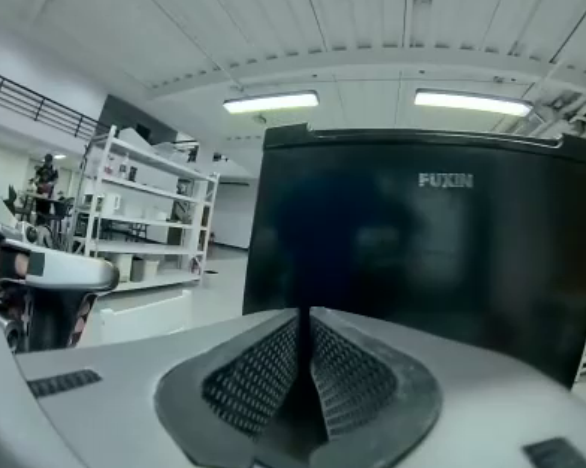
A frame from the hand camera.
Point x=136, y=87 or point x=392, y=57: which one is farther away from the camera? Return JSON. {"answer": "point x=136, y=87"}
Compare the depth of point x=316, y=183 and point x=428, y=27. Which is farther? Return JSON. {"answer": "point x=428, y=27"}
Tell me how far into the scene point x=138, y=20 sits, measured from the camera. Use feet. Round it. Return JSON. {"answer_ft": 5}
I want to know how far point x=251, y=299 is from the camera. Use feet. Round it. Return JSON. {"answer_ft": 1}
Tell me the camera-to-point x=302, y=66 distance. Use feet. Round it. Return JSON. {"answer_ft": 6}
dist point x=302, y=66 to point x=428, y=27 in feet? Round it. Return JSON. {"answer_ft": 4}
